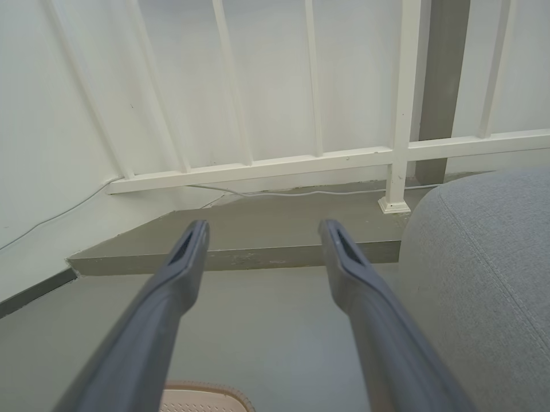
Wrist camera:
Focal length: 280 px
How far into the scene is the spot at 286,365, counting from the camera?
53.8 centimeters
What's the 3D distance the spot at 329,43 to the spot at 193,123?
49.6 centimeters
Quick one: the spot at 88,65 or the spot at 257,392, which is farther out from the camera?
the spot at 88,65
